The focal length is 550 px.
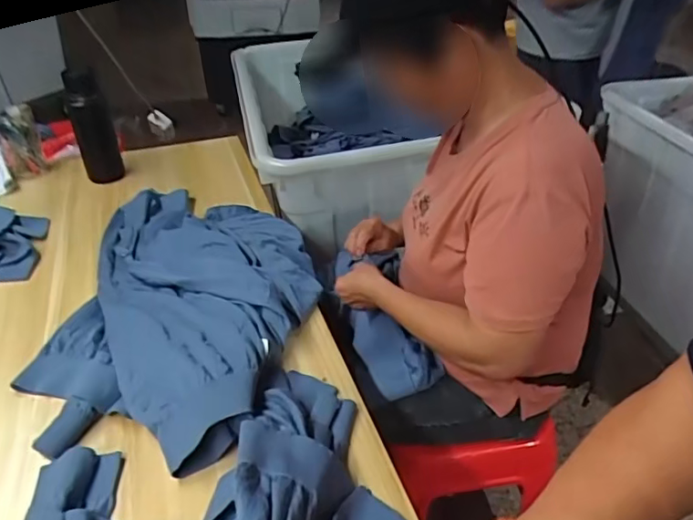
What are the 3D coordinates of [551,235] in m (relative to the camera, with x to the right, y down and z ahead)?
(0.236, -0.028, 0.636)

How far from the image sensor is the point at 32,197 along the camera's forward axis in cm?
114.2

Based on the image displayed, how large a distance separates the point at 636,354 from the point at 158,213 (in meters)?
1.471

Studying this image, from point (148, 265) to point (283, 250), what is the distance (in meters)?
0.223

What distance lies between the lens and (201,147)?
1268mm

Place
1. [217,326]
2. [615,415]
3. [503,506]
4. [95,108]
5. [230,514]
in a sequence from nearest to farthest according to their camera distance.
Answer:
[615,415] < [230,514] < [217,326] < [95,108] < [503,506]

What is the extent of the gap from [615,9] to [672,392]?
6.130ft

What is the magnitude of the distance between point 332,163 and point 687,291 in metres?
1.016

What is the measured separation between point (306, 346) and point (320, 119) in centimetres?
102.0

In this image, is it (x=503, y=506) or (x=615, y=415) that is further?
(x=503, y=506)

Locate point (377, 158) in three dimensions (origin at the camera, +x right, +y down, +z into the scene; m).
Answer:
(0.063, -0.204, 1.108)

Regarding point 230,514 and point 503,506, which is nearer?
point 230,514

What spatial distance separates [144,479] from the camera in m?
0.624

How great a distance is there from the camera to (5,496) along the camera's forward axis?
632 millimetres

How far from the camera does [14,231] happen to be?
98.8 cm

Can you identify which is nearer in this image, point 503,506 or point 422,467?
point 422,467

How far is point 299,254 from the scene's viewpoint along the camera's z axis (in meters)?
0.954

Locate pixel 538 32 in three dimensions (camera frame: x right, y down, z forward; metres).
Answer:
(0.570, -0.675, 1.635)

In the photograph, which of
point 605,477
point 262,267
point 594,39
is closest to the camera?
point 605,477

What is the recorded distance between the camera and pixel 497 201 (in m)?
0.655

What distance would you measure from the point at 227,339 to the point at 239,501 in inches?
9.32

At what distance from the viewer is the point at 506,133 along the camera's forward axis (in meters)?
0.693

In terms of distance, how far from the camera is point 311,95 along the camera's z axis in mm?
1493
